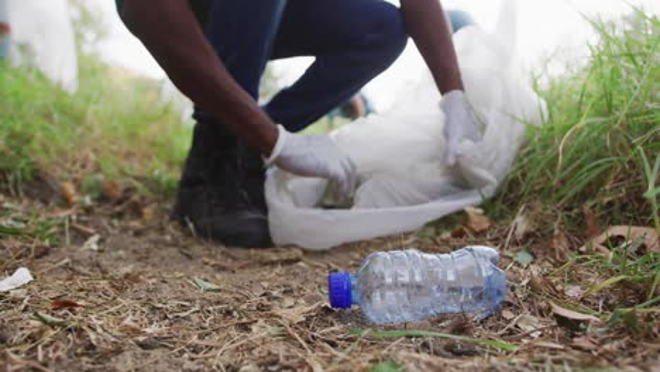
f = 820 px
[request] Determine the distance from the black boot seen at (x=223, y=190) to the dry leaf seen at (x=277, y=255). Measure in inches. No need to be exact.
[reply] about 7 inches
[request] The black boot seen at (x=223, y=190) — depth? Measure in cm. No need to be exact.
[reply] about 135 centimetres
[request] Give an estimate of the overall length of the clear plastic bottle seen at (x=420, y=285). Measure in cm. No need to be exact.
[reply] about 21 centimetres
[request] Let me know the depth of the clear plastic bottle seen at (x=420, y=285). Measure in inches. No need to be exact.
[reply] about 39 inches
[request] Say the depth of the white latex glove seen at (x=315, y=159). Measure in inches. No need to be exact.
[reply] about 50 inches
